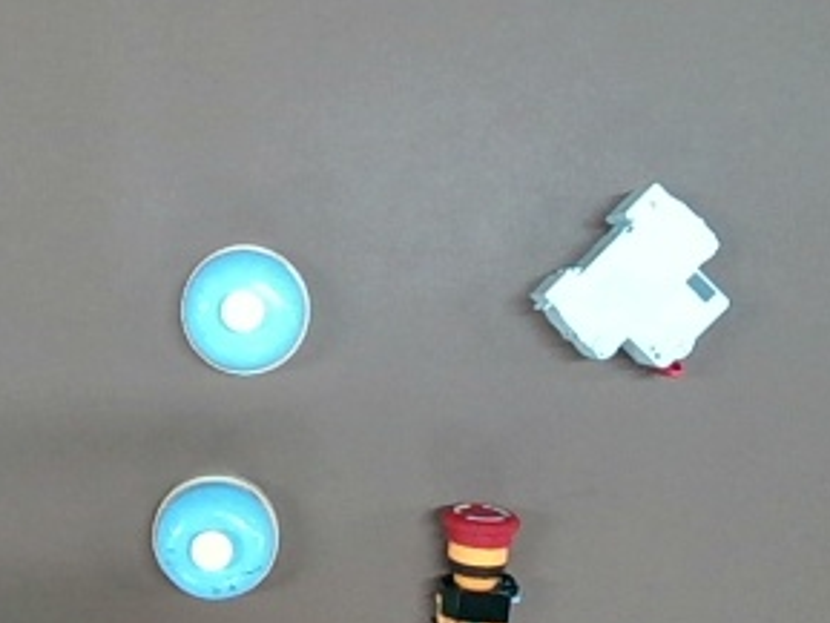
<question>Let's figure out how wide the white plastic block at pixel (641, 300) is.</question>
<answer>Around 8.0 centimeters.</answer>
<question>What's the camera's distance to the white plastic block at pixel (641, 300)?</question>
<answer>Around 51.8 centimeters.</answer>
